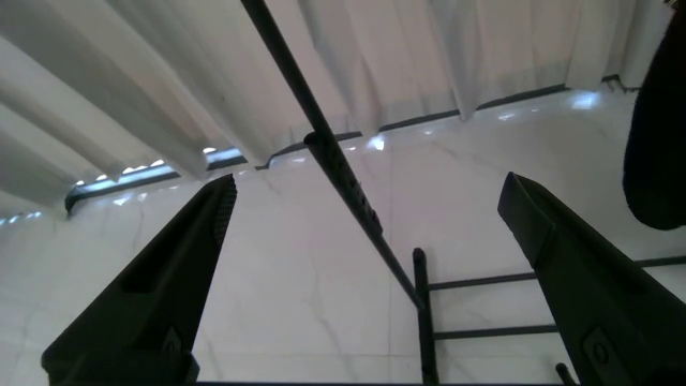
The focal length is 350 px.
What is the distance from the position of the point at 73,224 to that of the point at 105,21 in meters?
1.350

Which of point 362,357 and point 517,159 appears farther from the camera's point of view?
point 517,159

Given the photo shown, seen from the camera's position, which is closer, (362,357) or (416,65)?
(362,357)

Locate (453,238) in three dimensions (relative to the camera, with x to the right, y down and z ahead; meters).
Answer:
(0.360, 0.137, 1.120)

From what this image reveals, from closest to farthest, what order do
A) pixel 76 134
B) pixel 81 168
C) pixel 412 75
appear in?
pixel 412 75, pixel 76 134, pixel 81 168

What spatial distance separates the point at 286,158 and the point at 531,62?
3.501 feet

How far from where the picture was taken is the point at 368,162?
145.2 cm

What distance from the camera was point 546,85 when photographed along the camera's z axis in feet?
4.165

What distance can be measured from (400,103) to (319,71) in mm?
357

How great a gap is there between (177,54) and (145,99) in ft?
1.109

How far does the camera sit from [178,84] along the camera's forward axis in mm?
1277

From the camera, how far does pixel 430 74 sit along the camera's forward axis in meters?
1.314

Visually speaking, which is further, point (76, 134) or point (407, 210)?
point (76, 134)

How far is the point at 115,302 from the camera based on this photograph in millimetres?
129

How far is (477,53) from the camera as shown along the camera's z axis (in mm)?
1223

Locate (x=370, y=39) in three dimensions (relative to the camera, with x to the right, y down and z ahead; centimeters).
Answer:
(9.8, -55.3, 121.5)

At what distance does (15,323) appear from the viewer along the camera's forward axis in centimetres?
170.8

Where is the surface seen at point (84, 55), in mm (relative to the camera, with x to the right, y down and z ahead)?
(-954, -521, 1256)

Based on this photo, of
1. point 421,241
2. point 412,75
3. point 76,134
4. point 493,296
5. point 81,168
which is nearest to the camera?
point 493,296

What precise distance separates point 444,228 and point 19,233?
2592mm

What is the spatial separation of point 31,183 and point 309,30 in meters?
1.914

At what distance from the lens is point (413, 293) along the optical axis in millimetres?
881

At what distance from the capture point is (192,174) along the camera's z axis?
1690 millimetres
